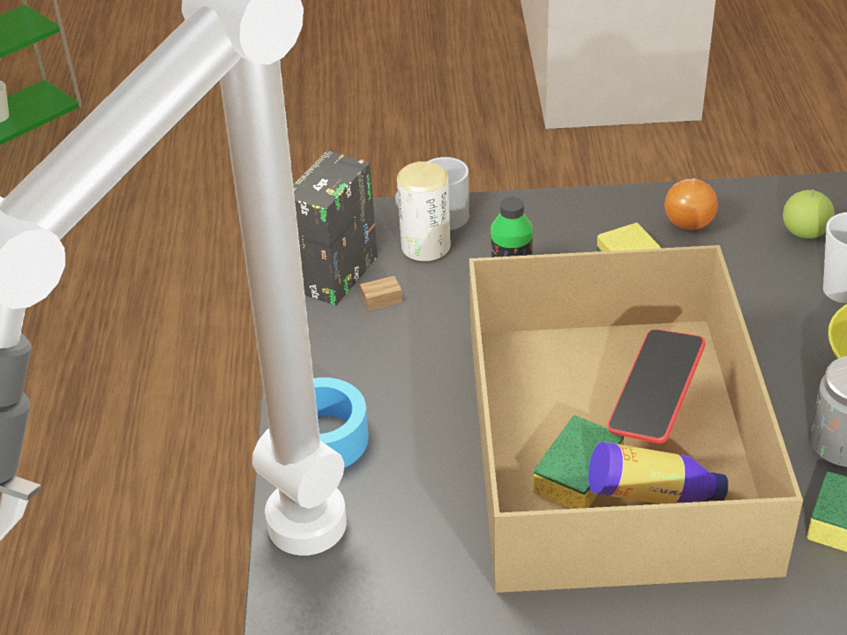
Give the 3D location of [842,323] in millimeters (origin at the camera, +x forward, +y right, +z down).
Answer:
(1615, 506, 7)

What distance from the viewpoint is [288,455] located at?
4.410ft

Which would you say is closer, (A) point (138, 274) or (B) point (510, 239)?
(B) point (510, 239)

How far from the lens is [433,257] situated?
177.9cm

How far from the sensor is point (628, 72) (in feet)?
10.031

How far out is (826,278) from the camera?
168.9cm

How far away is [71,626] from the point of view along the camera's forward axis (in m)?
2.142

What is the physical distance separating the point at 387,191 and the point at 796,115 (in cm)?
99.3

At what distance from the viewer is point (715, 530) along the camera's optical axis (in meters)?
1.324

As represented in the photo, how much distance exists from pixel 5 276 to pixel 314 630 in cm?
54.7

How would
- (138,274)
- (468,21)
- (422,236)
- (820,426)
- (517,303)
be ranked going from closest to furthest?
(820,426), (517,303), (422,236), (138,274), (468,21)

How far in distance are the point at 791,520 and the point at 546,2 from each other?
6.197 feet

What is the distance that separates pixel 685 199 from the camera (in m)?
1.774

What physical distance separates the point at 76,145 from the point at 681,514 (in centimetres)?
67.8

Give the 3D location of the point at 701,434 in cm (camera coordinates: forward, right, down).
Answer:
(152.8, 31.8, 13.4)

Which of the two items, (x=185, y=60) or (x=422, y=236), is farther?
(x=422, y=236)

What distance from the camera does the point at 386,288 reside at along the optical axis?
67.45 inches
